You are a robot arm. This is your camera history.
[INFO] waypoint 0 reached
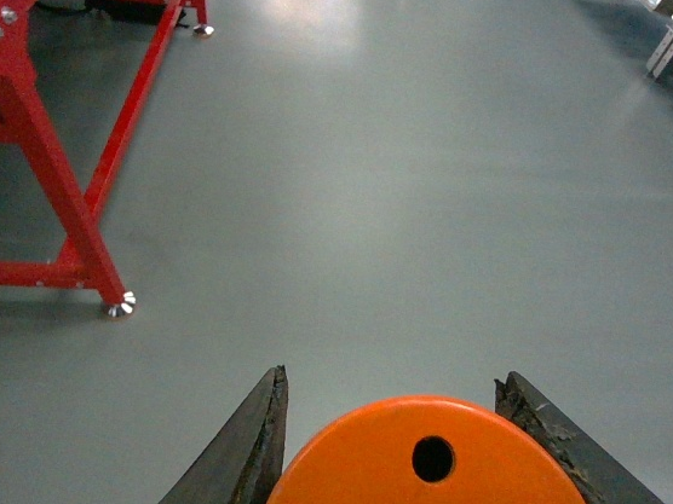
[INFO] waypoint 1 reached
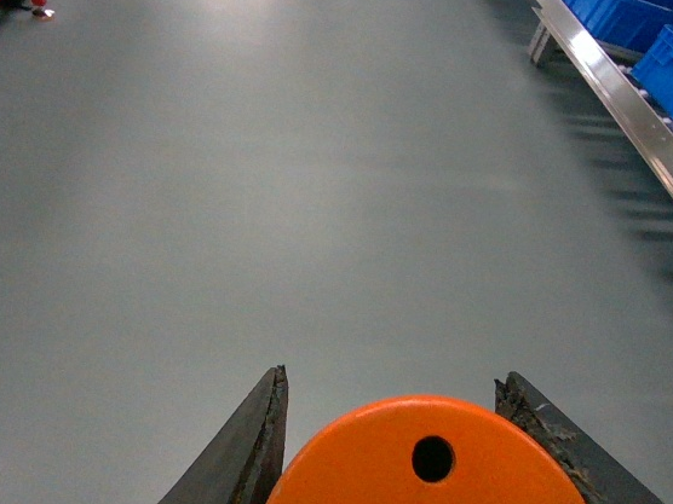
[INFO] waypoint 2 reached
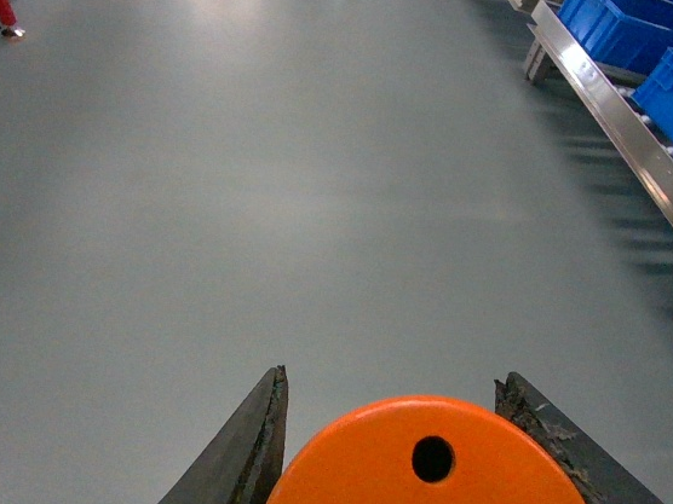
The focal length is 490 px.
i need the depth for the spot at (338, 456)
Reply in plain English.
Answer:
The range from the camera to the spot at (338, 456) is 6.4cm.
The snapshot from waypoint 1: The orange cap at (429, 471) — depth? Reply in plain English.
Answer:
From the lens, the orange cap at (429, 471) is about 6.6cm away.
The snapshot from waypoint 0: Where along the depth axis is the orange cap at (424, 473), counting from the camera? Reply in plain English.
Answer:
The range from the camera to the orange cap at (424, 473) is 6.8cm.
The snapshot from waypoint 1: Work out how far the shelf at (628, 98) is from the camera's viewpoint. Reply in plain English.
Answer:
In camera coordinates, the shelf at (628, 98) has a depth of 148.1cm.
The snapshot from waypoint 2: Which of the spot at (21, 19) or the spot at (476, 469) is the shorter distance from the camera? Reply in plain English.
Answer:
Of the two, the spot at (21, 19) and the spot at (476, 469), the one nearest the camera is the spot at (476, 469).
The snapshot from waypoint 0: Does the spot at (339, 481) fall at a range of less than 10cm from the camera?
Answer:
Yes.
